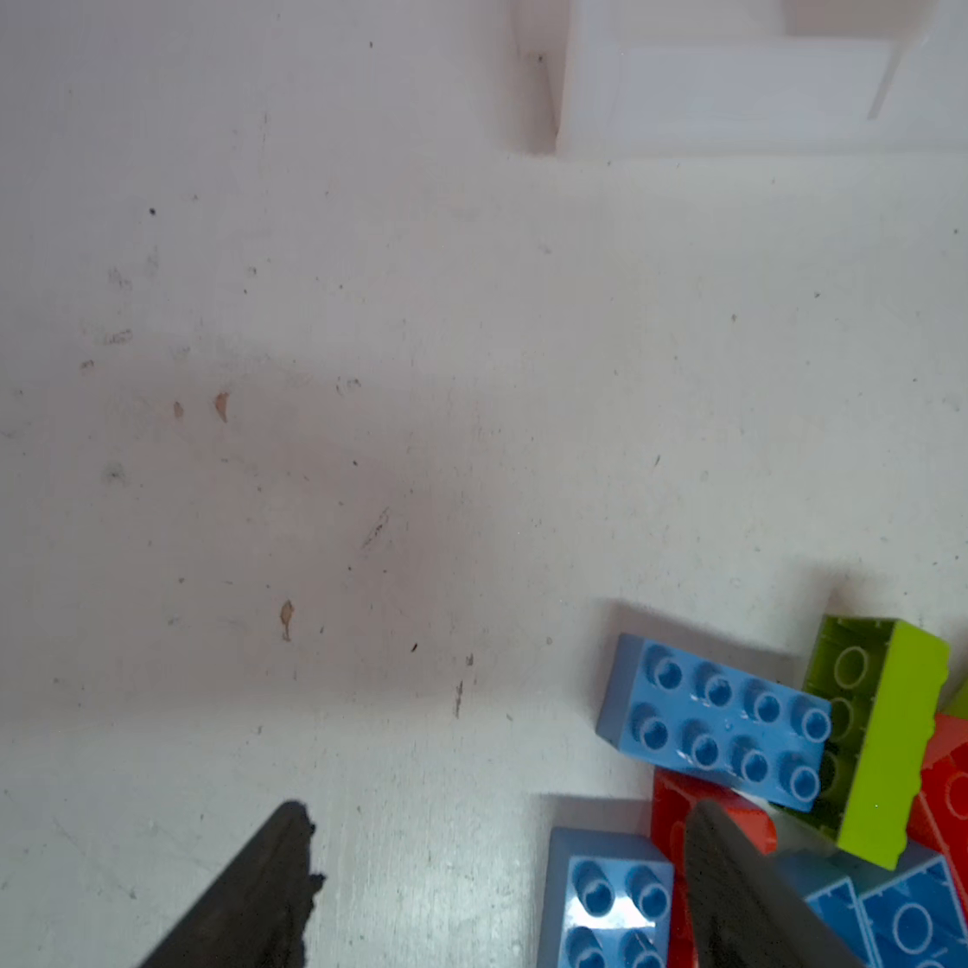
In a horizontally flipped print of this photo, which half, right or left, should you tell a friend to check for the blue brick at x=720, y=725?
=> left
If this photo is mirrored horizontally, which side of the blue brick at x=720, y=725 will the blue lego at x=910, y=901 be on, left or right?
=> left
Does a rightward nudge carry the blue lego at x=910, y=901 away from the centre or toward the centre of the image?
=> away from the centre
